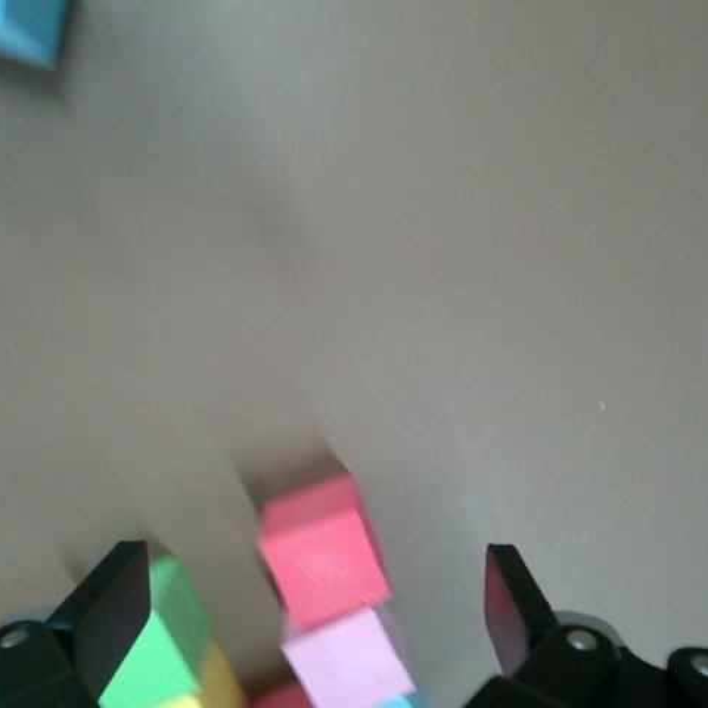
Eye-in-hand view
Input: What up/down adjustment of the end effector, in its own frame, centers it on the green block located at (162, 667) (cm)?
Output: down 13.4 centimetres
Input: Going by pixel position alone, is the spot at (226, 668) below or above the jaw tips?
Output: below
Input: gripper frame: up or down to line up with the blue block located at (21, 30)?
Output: up
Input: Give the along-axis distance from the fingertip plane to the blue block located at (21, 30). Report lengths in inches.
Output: 6.2 inches
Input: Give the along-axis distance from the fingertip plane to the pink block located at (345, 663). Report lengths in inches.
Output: 6.3 inches
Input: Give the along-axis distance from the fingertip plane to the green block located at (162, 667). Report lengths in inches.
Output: 6.3 inches
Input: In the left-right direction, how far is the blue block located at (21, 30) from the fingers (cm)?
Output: left 16.6 centimetres
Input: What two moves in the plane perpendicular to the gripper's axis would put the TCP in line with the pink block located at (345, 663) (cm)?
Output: right 0.6 centimetres; down 13.1 centimetres
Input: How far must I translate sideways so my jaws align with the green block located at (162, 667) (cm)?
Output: left 10.2 centimetres
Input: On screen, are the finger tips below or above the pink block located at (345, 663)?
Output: above
